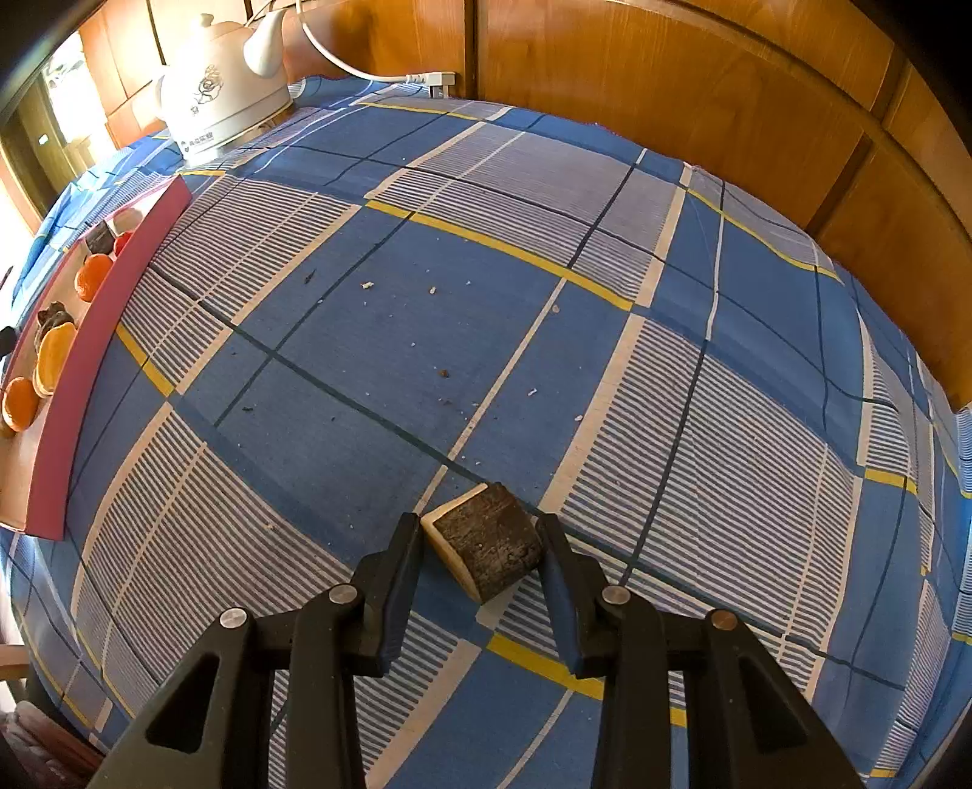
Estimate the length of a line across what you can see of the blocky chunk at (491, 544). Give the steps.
Real size ≈ 2.9 cm
Edges: (459, 496), (516, 582)
Size in the image = √((516 − 459)² + (582 − 496)²) = 103 px
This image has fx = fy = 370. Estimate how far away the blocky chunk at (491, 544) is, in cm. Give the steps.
Depth = focal length × real size / size in the image = 370 × 2.9 / 103 = 10.4 cm
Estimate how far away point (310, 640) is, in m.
0.06
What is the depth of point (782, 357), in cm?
15.6
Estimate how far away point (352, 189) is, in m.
0.20
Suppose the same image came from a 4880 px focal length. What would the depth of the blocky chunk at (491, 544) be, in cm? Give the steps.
Depth = focal length × real size / size in the image = 4880 × 2.9 / 103 = 137.4 cm
